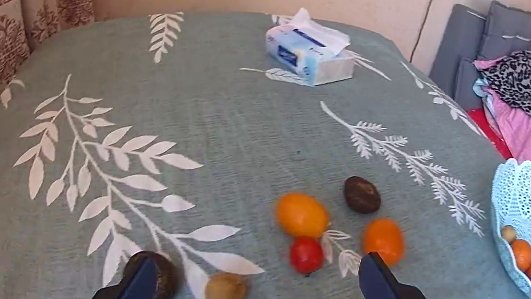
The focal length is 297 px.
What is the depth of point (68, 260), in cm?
19.8
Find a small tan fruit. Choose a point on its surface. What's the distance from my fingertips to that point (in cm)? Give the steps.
Where the fingertips would meet: pixel (257, 254), depth ≈ 13.1 cm
Small tan fruit: pixel (225, 290), depth ≈ 19.0 cm
Forward = object depth - fingertip depth = 19.0 - 13.1 = 5.9 cm
Right of the fingertips ≈ -2.1 cm
Down from the fingertips ≈ 4.2 cm
Distance = sqrt(forward^2 + right^2 + down^2) = sqrt(5.9^2 + (-2.1)^2 + 4.2^2) = 7.5 cm
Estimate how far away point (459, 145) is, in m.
0.38
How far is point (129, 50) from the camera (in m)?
0.43
